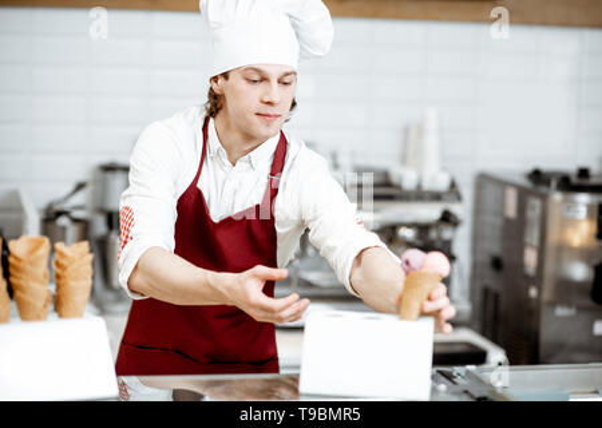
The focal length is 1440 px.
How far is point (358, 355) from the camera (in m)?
2.75
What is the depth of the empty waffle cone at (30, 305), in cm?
291.9
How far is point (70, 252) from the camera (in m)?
3.07
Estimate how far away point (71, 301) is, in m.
3.07
